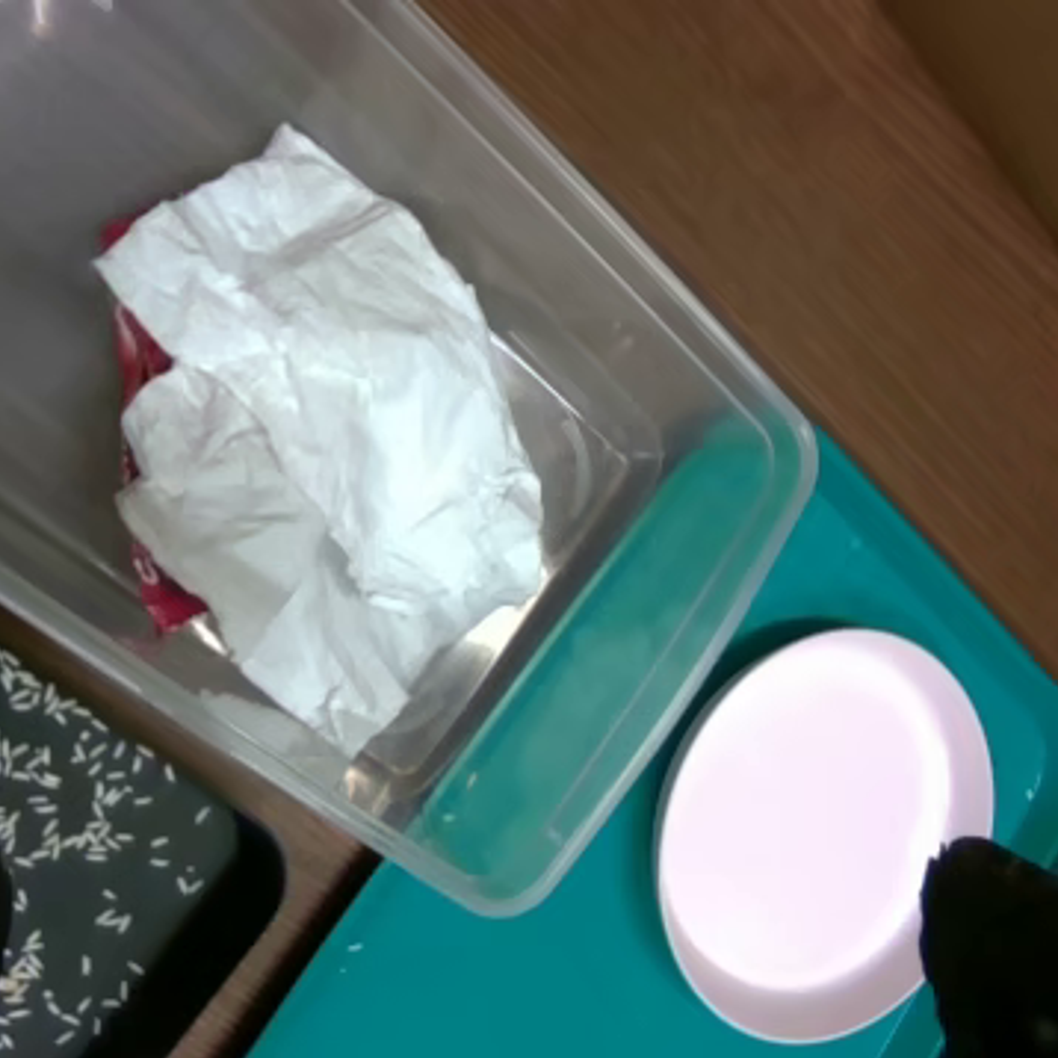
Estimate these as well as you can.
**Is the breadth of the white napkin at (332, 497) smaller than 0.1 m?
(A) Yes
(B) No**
(B)

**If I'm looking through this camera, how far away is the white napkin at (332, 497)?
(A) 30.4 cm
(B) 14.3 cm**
(A)

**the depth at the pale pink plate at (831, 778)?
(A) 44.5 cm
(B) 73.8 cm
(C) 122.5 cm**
(A)

